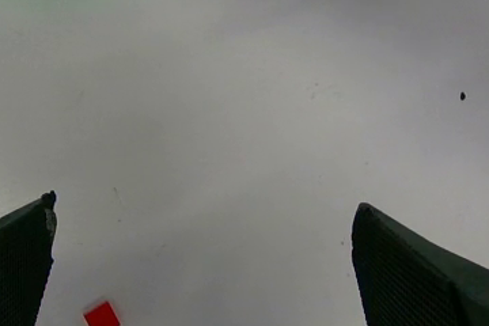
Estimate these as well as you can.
the small red lego at (102, 319) less than 0.1 m from the end effector fingertips -> nope
